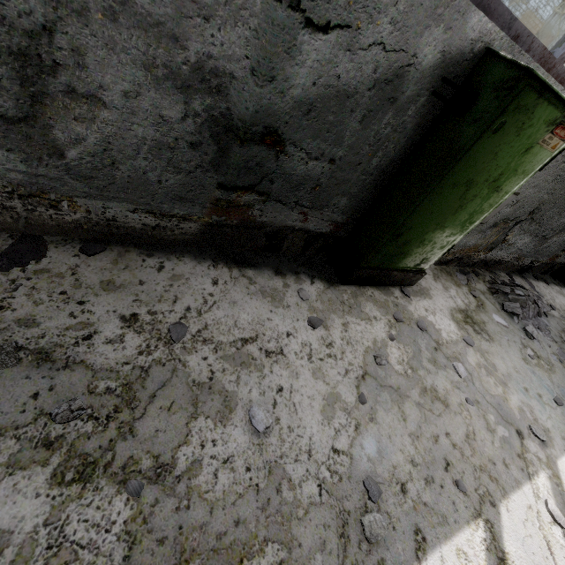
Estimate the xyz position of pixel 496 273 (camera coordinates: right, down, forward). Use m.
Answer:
(4.64, -0.20, 6.12)

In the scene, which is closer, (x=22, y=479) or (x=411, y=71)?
(x=22, y=479)

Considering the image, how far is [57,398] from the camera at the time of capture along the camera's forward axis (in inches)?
69.8

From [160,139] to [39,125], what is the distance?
72 centimetres

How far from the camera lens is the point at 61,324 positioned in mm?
2047

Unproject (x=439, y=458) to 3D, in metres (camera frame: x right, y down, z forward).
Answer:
(1.45, 1.63, 2.61)

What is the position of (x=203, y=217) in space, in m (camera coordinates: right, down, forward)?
(-0.78, -0.64, 2.78)

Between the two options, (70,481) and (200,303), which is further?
(200,303)

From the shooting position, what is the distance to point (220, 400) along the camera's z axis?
7.07ft

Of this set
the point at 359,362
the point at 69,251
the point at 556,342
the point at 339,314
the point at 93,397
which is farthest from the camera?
the point at 556,342

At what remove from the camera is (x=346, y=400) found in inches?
103

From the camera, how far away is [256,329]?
2.70m

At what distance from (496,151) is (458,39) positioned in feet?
3.25

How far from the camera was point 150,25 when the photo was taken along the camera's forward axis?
161cm

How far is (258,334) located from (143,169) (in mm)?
1690

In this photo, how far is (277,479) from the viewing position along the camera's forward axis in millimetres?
1977

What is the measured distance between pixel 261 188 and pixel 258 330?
1.36 m

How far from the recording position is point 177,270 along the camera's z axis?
2.76 meters

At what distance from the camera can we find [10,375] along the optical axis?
1750 mm

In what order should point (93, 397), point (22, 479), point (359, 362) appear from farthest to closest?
1. point (359, 362)
2. point (93, 397)
3. point (22, 479)

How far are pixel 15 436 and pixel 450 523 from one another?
312cm

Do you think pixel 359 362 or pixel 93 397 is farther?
pixel 359 362

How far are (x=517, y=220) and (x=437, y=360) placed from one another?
10.2 feet
